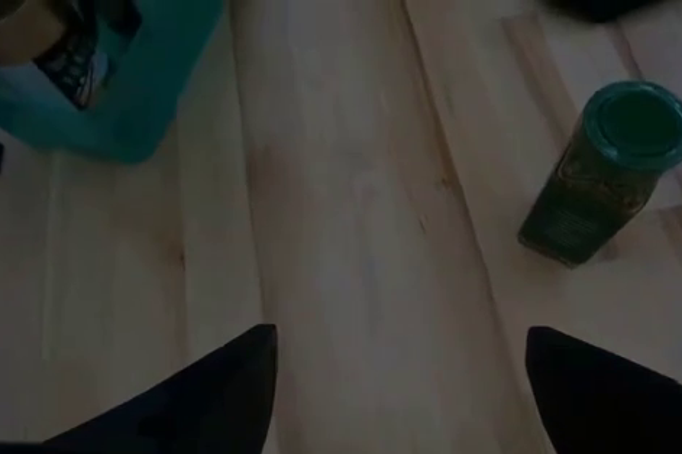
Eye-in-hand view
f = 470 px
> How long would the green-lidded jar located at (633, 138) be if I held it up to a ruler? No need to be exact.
approx. 11 centimeters
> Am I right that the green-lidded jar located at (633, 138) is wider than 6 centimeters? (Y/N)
N
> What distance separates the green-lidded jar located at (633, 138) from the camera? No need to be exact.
approx. 19 centimeters
